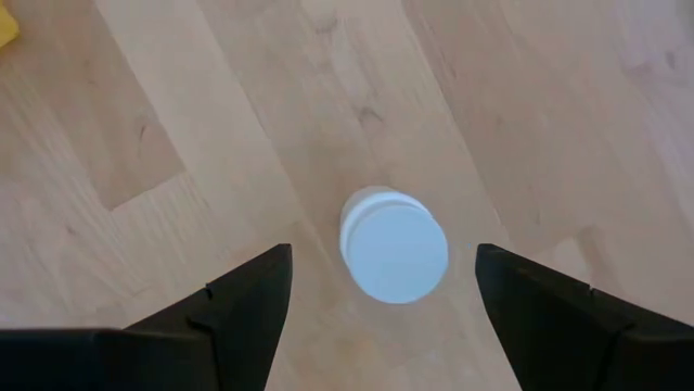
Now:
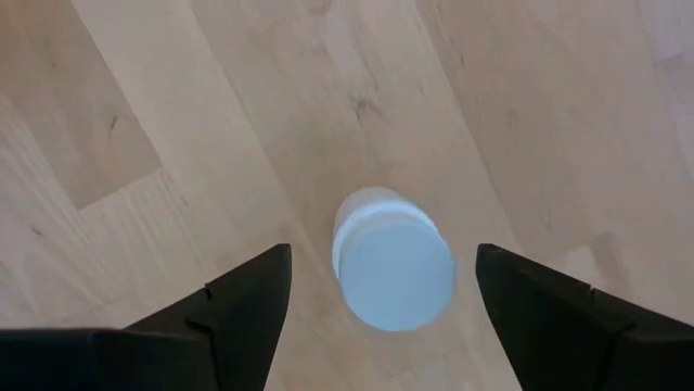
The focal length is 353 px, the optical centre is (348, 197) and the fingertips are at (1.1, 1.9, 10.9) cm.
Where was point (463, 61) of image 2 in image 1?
[454, 73]
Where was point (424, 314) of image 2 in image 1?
[422, 286]
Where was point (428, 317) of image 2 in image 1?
[426, 289]
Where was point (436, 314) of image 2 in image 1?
[432, 286]
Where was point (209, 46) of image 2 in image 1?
[227, 61]
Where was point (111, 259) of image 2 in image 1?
[137, 255]
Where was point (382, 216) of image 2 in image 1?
[382, 206]
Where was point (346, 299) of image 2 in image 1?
[355, 284]
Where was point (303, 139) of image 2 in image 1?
[311, 144]
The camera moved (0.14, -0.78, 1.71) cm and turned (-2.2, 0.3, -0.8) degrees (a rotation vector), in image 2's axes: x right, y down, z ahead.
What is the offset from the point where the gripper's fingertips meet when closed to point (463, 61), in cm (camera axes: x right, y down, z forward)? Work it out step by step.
Match in image 1: (454, 73)
Lens distortion: small
Corrected for the turn = (454, 73) rotated by (2.2, -0.3, 0.8) degrees = (455, 59)
Disparity in x = 455 - 463 = -8 px, too small to triangulate
Estimated depth: about 16.5 cm
Right of the camera = (x - centre x) * depth / focal length = (463 - 348) * 16.5 / 353 = 5.4 cm
Down from the camera = (y - centre y) * depth / focal length = (61 - 197) * 16.5 / 353 = -6.4 cm
Offset = (right, down, depth) - fingertips = (5.4, -6.4, 16.5) - (1.1, 1.9, 10.9) = (4.3, -8.3, 5.6) cm
Would closing now pinch that exact spot? no
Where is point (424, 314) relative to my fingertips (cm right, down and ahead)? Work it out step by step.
Match in image 1: (422, 286)
Lens distortion: small
Corrected for the turn = (422, 286) rotated by (2.2, -0.3, 0.8) degrees = (418, 273)
Disparity in y = 273 - 314 = -41 px
Pixels from centre = 273 - 197 = 76 px
Depth = (focal length * move down - pixels from centre * move ahead) / disparity = (353 * (-0.78) - 76 * 1.71) / (-41) = (-275.34 - 129.96) / (-41) = -405.3 / (-41) = 9.9 cm
Right of the camera = (x - centre x) * depth / focal length = (424 - 348) * 9.9 / 353 = 2.1 cm
Down from the camera = (y - centre y) * depth / focal length = (314 - 197) * 9.9 / 353 = 3.3 cm
Offset = (right, down, depth) - fingertips = (2.1, 3.3, 9.9) - (1.1, 1.9, 10.9) = (1.0, 1.4, -1.0) cm
Would closing now pinch that exact spot? yes
